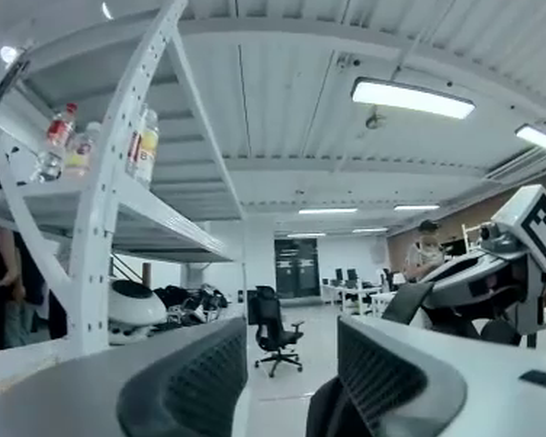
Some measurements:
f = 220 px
Query: Depth reading at point column 167, row 222 (cm)?
Result: 47.6 centimetres
Query: Tell which is farther away: point column 404, row 378 or the distant office chair.
Result: The distant office chair
Query: Find the distance between point column 166, row 92 and the camera. In cm, please.
Result: 62.0 centimetres
